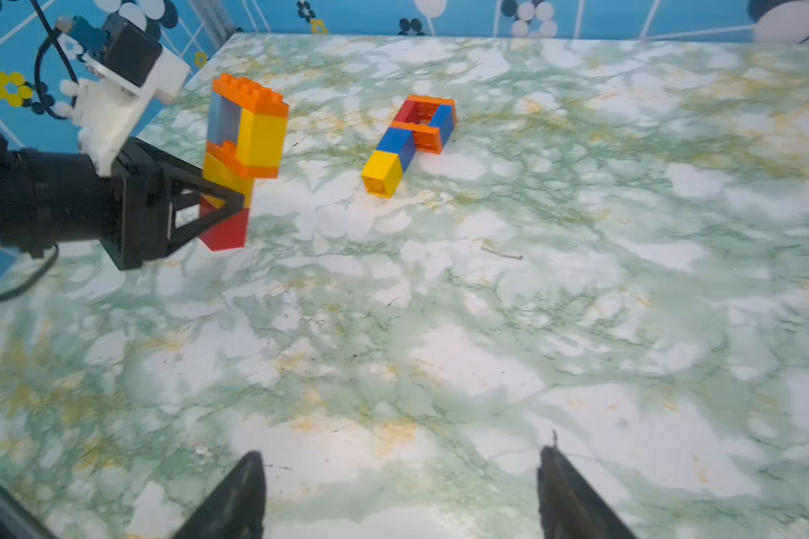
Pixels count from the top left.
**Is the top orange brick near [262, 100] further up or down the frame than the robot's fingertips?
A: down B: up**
B

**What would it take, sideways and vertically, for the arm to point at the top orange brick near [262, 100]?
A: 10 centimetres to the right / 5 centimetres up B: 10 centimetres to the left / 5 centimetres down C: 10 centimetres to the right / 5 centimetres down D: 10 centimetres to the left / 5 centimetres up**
D

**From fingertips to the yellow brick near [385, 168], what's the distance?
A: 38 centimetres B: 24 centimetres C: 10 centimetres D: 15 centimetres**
A

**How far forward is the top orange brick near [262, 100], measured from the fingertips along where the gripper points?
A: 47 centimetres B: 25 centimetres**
B

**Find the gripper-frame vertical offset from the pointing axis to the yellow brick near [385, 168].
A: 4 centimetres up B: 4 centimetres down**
B

